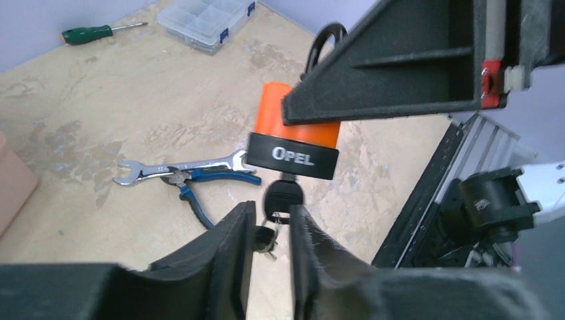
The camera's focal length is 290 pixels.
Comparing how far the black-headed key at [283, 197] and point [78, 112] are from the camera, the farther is point [78, 112].
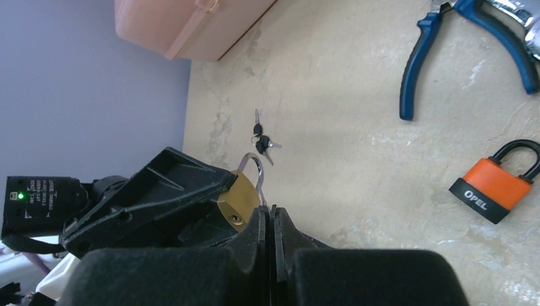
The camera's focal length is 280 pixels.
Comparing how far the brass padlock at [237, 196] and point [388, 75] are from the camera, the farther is point [388, 75].
